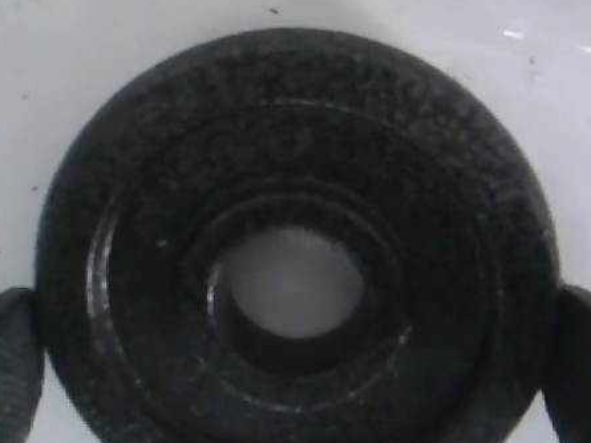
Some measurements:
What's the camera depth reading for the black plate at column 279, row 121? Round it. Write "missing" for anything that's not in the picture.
10 cm
